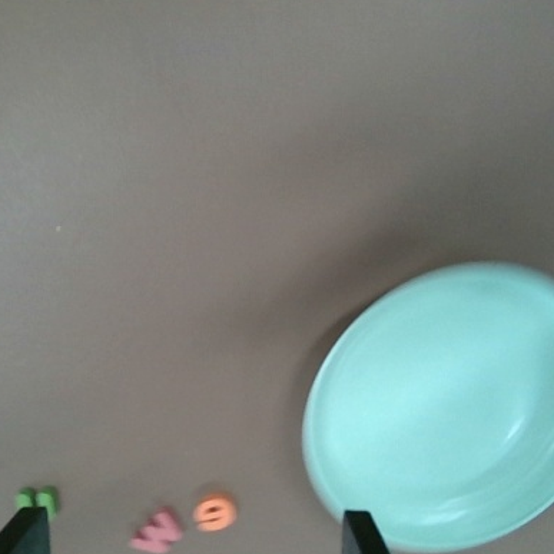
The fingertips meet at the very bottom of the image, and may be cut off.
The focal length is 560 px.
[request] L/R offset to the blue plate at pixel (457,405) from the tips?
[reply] right: 0.160 m
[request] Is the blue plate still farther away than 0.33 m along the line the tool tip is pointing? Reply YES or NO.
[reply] NO
